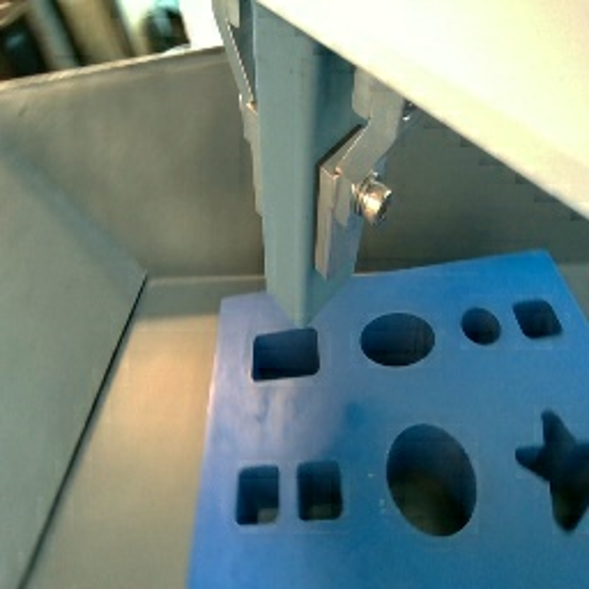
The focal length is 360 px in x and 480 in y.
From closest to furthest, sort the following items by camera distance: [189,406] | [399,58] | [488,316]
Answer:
[399,58], [488,316], [189,406]

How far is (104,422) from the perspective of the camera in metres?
0.288

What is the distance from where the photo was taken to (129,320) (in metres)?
0.342

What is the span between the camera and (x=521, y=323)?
0.761 ft

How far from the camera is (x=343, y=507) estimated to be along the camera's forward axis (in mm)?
178

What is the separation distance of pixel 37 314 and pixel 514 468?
0.341 m

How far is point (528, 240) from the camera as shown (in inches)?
11.40

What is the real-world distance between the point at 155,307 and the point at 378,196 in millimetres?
287

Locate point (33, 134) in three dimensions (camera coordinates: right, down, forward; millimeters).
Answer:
(-227, -107, 318)

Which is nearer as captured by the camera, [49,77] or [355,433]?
[355,433]

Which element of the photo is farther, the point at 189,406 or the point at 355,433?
the point at 189,406

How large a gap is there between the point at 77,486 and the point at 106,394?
5.8 centimetres

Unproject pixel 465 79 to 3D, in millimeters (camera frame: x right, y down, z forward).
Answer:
(30, -27, 60)

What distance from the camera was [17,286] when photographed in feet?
0.948

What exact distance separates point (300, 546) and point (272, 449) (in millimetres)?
41

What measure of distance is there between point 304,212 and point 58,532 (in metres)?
0.253

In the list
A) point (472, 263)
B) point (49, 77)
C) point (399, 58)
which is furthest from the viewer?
point (49, 77)

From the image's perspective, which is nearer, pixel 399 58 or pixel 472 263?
pixel 399 58

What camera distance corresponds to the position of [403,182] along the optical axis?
0.937ft

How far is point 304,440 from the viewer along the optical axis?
0.656ft

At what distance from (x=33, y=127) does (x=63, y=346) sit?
0.150 metres

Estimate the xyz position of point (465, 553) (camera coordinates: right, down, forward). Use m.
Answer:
(0.080, 0.087, 0.160)

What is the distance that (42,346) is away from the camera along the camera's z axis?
285mm
